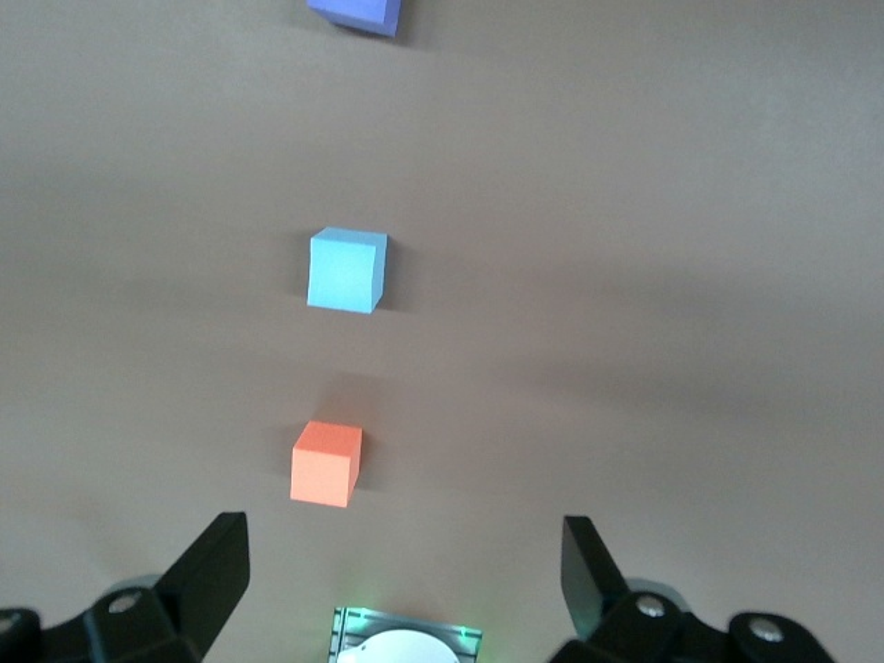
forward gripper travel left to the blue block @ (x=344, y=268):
32 cm
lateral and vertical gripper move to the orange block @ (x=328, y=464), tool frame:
11 cm left / 12 cm down
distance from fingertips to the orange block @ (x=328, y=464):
40 cm
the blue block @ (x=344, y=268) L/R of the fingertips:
left
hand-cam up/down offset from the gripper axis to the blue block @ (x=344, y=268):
8 cm up
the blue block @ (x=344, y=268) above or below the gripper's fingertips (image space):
above
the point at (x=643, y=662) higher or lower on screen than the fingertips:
lower
